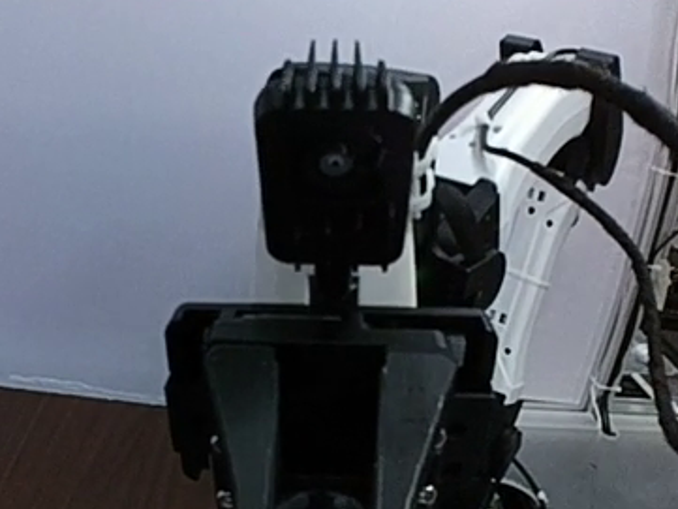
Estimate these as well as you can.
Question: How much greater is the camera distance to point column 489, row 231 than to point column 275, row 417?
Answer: 15.6 cm

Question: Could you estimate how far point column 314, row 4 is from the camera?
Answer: 62.6 cm

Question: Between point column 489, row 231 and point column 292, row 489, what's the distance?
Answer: 17.5 cm

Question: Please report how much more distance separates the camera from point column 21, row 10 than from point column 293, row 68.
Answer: 46.9 cm

